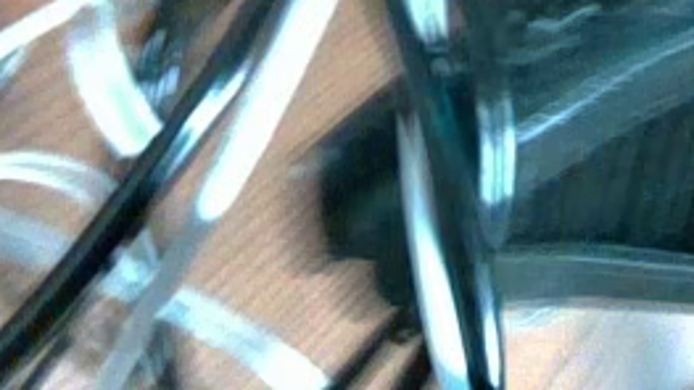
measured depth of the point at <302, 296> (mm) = 319
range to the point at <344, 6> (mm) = 340
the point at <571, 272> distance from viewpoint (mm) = 110
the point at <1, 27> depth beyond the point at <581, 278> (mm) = 143
